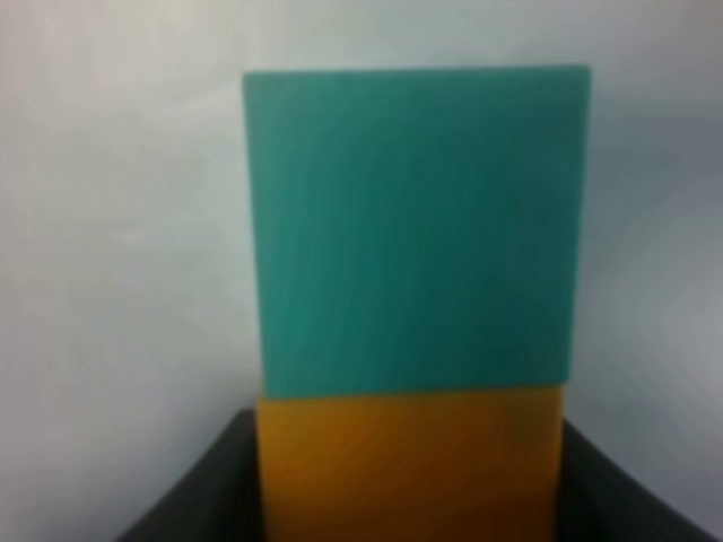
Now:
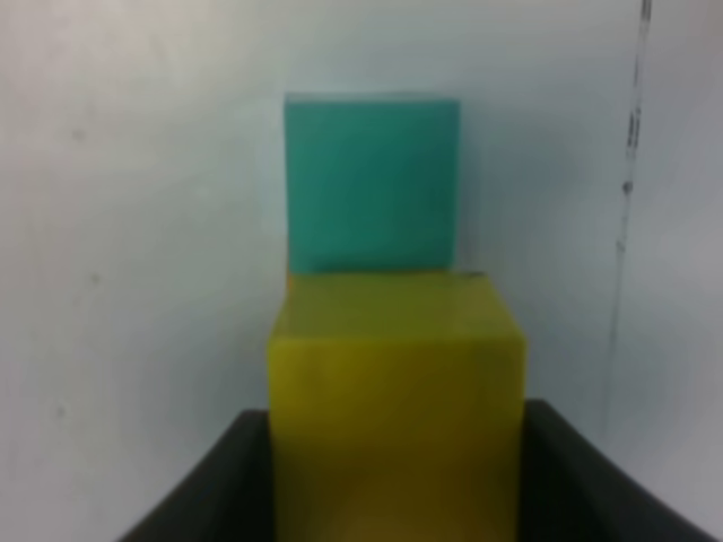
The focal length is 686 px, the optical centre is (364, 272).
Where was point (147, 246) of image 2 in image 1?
[67, 328]
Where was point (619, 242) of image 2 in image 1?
out of view
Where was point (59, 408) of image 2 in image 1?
out of view
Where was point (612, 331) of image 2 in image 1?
out of view
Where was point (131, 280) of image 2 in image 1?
[42, 382]
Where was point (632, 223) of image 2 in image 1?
out of view
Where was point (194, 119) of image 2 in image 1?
[142, 119]
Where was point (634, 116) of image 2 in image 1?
out of view
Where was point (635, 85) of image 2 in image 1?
out of view
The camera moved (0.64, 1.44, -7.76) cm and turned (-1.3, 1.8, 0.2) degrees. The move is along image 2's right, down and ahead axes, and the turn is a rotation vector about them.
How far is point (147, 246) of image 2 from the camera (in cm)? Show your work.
Match in image 1: (67, 328)
Lens distortion: small
Without the rotation = (67, 328) rotated by (1.3, -1.8, -0.2) degrees = (42, 314)
Shift in x = 42 - 147 = -105 px
Pixels from centre = 42 - 364 = -322 px
Depth = (focal length · move right - pixels from centre · move ahead) / shift = (686 · 0.64 - (-322) · (-7.76)) / (-105) = (439.04 - 2498.72) / (-105) = -2059.68 / (-105) = 19.6 cm
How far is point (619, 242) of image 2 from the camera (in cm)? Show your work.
Match in image 1: out of view, so can't triangulate
Estimated depth ≈ 21.7 cm
